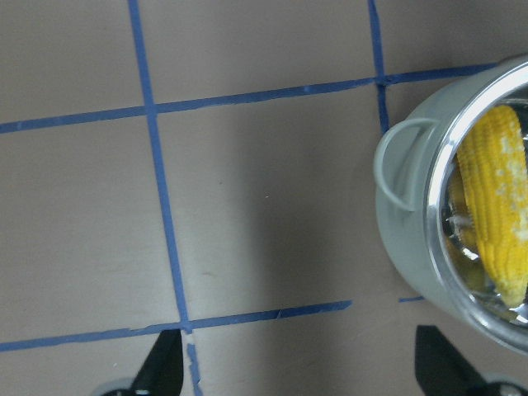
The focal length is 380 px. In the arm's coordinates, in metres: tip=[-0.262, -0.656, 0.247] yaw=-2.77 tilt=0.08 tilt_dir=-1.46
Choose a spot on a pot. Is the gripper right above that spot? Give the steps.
Pot: at (417, 150)
Going straight down, the gripper lands at: (274, 244)
Offset right in the image ≈ 0.109 m
Offset up in the image ≈ 0.089 m
Image right, in the arm's axes = (cos(yaw), sin(yaw)) = (cos(-2.77), sin(-2.77)) = (-0.932, -0.363)
Image up, in the arm's axes = (-sin(yaw), cos(yaw)) = (0.363, -0.932)
Move = offset right * image right + offset up * image up = 0.109 * (-0.932, -0.363) + 0.089 * (0.363, -0.932) = (-0.069, -0.123) m
New position = tip + move = (-0.262, -0.656) + (-0.069, -0.123) = (-0.331, -0.779) m
Distance to move = sqrt((-0.069)^2 + (-0.123)^2) = 0.141 m
Lined up (within 0.02 m)? 0.141 >= 0.02, so no
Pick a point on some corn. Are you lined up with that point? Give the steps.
Corn: at (490, 154)
Going straight down, the gripper lands at: (274, 244)
Offset right in the image ≈ 0.180 m
Offset up in the image ≈ 0.087 m
Image right, in the arm's axes = (cos(yaw), sin(yaw)) = (cos(-2.77), sin(-2.77)) = (-0.932, -0.363)
Image up, in the arm's axes = (-sin(yaw), cos(yaw)) = (0.363, -0.932)
Move = offset right * image right + offset up * image up = 0.180 * (-0.932, -0.363) + 0.087 * (0.363, -0.932) = (-0.136, -0.146) m
New position = tip + move = (-0.262, -0.656) + (-0.136, -0.146) = (-0.398, -0.802) m
Distance to move = sqrt((-0.136)^2 + (-0.146)^2) = 0.200 m
Lined up (within 0.02 m)? 0.200 >= 0.02, so no
